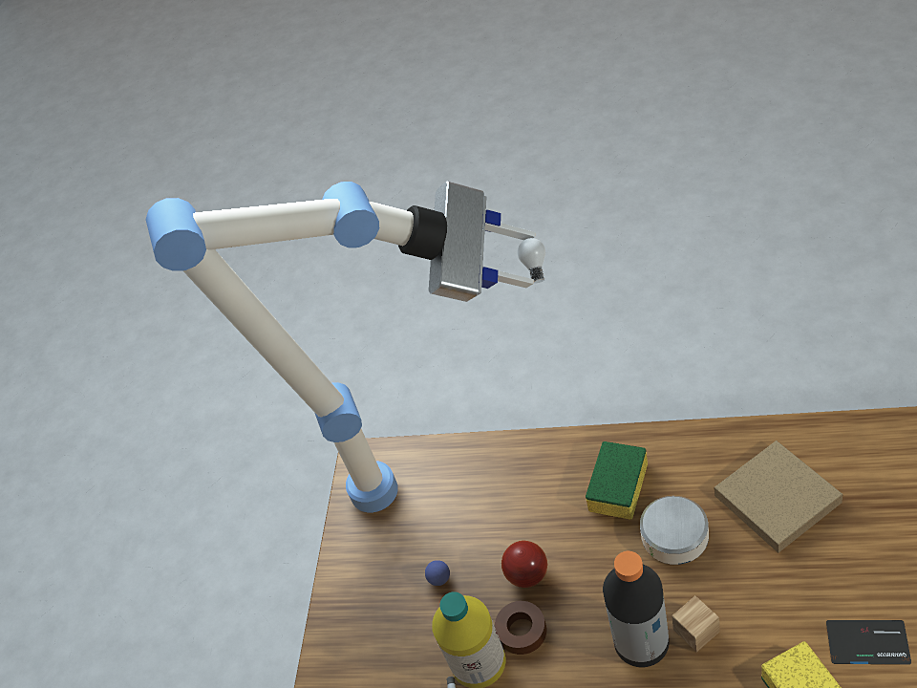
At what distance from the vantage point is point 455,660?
1.21 metres

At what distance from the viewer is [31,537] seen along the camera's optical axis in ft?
8.84

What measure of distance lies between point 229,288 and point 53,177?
2.96m

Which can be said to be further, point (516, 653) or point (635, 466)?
point (635, 466)

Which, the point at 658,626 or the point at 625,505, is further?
the point at 625,505

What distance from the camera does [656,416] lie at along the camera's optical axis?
8.341ft

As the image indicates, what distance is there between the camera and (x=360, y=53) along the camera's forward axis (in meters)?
3.90

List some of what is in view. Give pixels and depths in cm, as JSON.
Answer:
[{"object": "card", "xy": [868, 642], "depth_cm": 120.4}, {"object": "block", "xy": [695, 623], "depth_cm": 122.2}]

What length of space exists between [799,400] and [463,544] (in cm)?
135.7

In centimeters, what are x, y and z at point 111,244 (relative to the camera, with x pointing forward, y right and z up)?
(344.3, -114.5, 32.9)

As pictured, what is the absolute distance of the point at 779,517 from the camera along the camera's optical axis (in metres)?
1.31

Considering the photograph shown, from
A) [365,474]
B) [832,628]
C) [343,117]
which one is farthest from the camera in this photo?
[343,117]

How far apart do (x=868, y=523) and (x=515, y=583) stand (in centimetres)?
44.7

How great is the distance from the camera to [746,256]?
2.83 m

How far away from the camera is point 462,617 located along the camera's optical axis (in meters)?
1.18

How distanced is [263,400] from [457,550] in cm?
154.4

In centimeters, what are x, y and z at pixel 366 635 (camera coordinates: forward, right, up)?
(134.2, -11.8, -37.5)

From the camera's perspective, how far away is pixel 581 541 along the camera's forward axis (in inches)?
53.86
